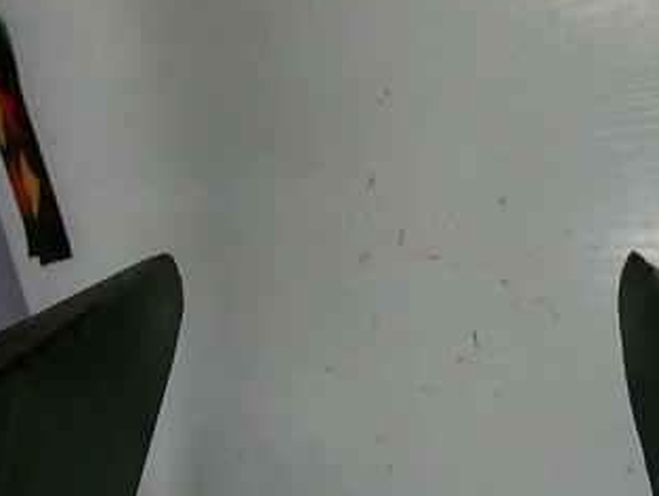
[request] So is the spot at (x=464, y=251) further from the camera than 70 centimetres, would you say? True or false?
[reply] False
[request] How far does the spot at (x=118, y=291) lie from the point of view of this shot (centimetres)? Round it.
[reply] Maybe 13 centimetres.
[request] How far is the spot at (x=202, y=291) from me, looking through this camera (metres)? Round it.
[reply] Approximately 0.52 metres.
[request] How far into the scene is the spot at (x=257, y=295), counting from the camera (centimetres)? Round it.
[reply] Roughly 46 centimetres from the viewpoint.
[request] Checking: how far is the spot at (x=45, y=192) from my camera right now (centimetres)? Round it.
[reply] About 69 centimetres from the camera.
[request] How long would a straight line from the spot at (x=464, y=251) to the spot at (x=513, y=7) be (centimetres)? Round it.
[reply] Best guess: 10 centimetres.
